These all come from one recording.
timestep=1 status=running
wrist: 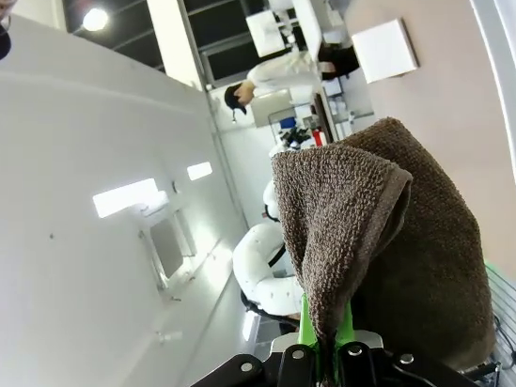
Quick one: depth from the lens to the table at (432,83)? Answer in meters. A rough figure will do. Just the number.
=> 0.5
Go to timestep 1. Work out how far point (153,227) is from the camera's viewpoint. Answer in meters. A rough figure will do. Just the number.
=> 3.0
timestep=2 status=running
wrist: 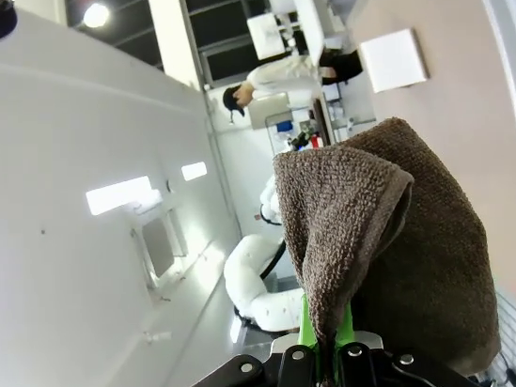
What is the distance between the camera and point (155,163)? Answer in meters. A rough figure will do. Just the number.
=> 3.5
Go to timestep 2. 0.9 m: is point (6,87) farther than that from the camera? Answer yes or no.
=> Yes
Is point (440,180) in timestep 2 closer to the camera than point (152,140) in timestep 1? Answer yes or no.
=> Yes
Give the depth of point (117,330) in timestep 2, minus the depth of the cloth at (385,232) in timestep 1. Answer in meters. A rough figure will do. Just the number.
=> 2.1
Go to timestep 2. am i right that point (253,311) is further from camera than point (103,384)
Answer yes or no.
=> No
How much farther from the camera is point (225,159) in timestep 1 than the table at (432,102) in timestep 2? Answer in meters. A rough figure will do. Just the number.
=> 5.1
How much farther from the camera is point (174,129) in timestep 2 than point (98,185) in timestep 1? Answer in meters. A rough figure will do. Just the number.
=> 1.9
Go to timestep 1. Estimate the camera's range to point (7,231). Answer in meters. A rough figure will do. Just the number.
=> 1.5
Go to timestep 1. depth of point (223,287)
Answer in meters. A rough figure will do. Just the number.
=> 4.1
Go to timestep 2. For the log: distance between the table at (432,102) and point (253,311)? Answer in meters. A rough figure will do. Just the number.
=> 0.7
